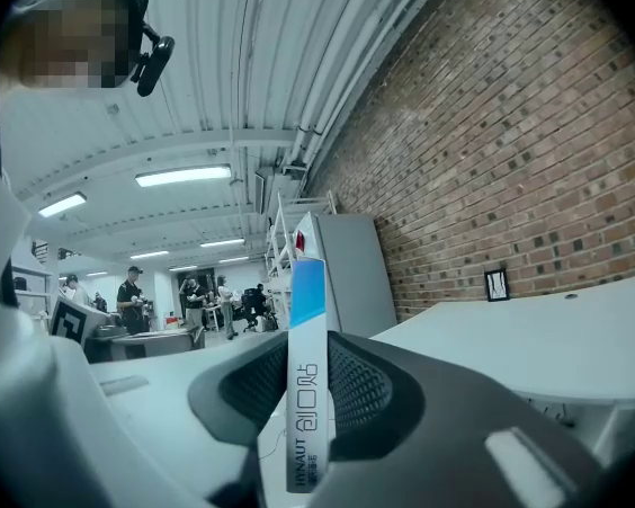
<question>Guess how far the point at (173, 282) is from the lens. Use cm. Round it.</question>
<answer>412</answer>
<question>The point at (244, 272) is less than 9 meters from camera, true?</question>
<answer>Yes.</answer>
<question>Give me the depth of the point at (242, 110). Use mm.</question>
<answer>1398</answer>
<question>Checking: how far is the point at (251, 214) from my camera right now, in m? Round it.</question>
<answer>3.39</answer>
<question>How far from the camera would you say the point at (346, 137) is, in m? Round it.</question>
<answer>1.54</answer>
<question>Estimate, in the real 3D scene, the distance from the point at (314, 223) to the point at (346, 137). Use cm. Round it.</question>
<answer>111</answer>
